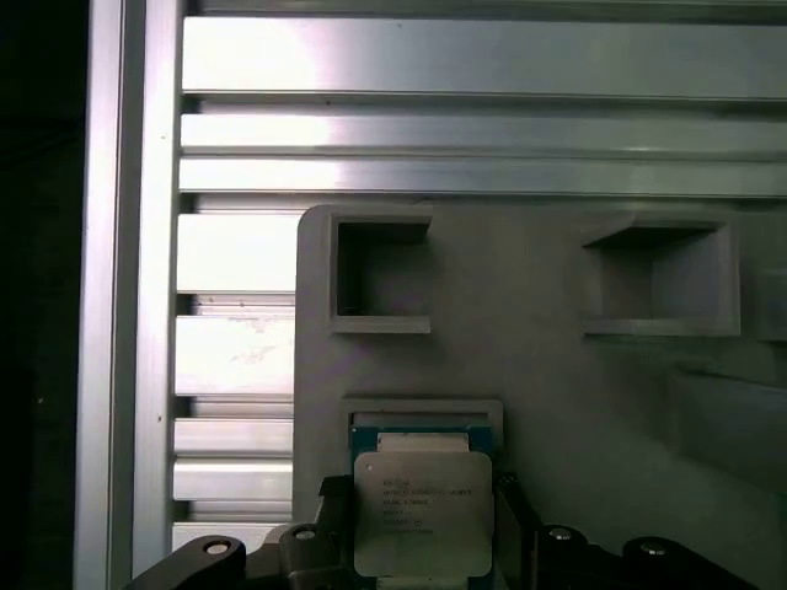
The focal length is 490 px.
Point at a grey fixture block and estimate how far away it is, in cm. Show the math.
Location: (665, 279)
Opposite edges: (593, 275), (738, 275)
Size in pixels = 738 - 593 = 145 px
True size: about 4.8 cm
Depth = focal length * true size / size in pixels = 490 * 4.8 / 145 = 16.2 cm
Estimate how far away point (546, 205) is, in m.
0.192
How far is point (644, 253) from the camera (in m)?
0.185
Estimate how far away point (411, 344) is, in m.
0.184
